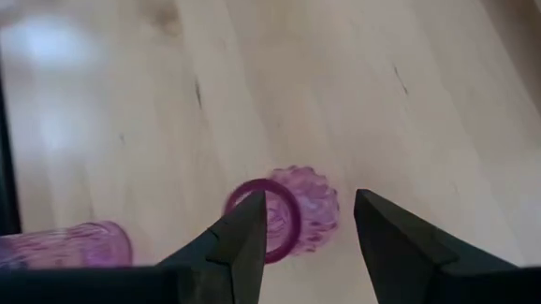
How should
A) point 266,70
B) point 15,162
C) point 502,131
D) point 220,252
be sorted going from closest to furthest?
point 220,252
point 502,131
point 266,70
point 15,162

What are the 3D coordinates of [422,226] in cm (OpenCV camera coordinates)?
(3.7, 1.8, 7.2)

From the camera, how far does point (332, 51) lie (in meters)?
0.250

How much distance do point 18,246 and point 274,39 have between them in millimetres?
247

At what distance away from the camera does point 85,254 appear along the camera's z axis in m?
0.238

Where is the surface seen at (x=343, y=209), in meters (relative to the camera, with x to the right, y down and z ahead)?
(0.057, 0.044, 0.233)

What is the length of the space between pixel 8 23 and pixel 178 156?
0.943 feet

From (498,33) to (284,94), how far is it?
0.166m

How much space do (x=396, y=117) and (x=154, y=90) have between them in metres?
0.221

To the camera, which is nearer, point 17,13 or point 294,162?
point 294,162

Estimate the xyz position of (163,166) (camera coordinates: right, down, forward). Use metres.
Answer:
(-0.099, 0.014, 0.282)

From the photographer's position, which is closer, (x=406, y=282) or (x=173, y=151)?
(x=406, y=282)

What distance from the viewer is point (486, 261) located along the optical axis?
2.23 inches

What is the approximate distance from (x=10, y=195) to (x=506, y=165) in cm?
46.1

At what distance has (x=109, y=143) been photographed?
11.91 inches

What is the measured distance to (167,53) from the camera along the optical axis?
0.295 metres

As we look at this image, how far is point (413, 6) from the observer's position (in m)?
0.235

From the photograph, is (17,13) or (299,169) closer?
(299,169)

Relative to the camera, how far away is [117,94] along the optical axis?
12.07 inches

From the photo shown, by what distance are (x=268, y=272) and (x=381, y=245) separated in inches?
7.08

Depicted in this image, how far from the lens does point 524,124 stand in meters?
0.205

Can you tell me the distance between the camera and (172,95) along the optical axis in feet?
0.945

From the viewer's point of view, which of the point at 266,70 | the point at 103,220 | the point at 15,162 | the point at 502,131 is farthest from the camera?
the point at 15,162
